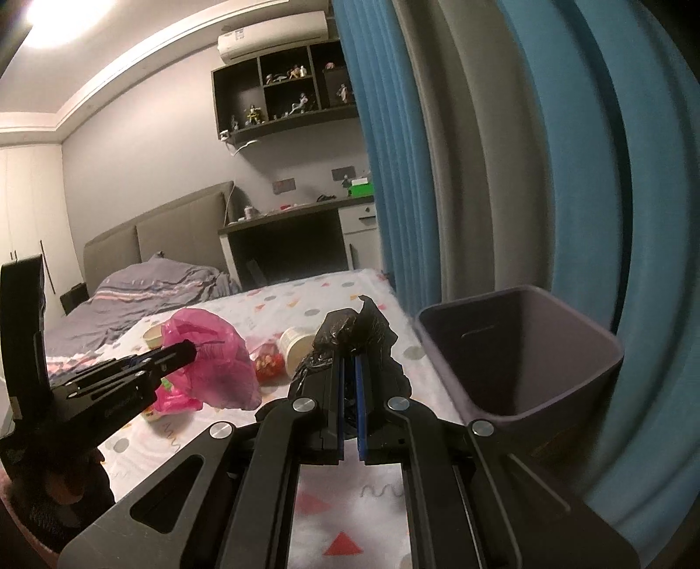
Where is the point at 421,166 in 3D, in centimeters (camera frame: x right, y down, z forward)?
(17.0, -27.9, 57.0)

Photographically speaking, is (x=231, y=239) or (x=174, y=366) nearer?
(x=174, y=366)

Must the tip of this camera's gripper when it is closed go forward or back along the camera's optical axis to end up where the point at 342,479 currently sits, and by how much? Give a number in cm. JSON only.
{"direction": "forward", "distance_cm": 6.9}

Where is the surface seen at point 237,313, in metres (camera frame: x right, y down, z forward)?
(-0.267, 0.064, 0.608)

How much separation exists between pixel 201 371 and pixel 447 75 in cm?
59.4

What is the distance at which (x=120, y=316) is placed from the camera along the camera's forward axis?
1.12m

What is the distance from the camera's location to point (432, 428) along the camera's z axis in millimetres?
68

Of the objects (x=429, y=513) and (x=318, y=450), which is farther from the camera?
(x=318, y=450)

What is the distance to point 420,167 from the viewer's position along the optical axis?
0.57 m

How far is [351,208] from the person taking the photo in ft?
4.81

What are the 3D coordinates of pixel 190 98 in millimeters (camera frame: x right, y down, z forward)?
(-1316, -1564, 1551)

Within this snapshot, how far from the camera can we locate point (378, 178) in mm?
1244

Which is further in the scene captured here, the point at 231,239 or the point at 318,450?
the point at 231,239

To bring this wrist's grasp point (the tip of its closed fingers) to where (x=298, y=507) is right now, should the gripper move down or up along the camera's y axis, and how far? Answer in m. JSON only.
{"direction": "down", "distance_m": 0.154}

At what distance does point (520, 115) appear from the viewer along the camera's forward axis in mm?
290

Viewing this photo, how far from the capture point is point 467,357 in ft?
1.37

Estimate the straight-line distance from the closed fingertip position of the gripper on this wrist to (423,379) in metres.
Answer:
0.21

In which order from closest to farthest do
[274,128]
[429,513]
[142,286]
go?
[429,513]
[142,286]
[274,128]

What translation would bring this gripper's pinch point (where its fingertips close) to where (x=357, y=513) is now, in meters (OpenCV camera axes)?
(0.006, 0.148, 0.033)

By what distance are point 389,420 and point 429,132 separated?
53.5 cm

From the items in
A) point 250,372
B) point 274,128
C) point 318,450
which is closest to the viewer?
point 318,450

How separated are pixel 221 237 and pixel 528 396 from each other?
1603 millimetres

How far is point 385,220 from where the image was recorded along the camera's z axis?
1.28 metres

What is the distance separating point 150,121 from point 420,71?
2.44m

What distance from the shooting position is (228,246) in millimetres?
1482

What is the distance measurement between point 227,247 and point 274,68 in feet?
4.46

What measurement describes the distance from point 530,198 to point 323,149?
5.998 ft
